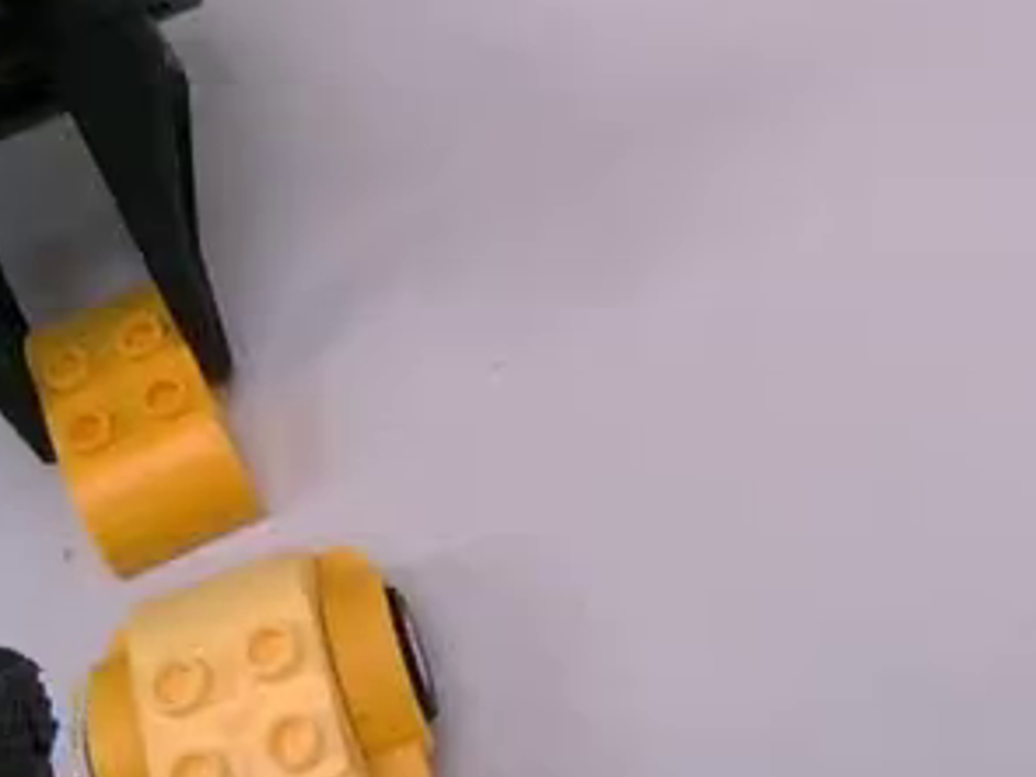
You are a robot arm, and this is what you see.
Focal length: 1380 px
Input: Is the orange-yellow hollow plastic block at column 148, row 456's pixel x-coordinate greater than half the image width?
(A) yes
(B) no
Output: B
Input: If you cut the photo in half but wanted to keep the orange-yellow hollow plastic block at column 148, row 456, which half would you throw away, left or right?
(A) left
(B) right
Output: B
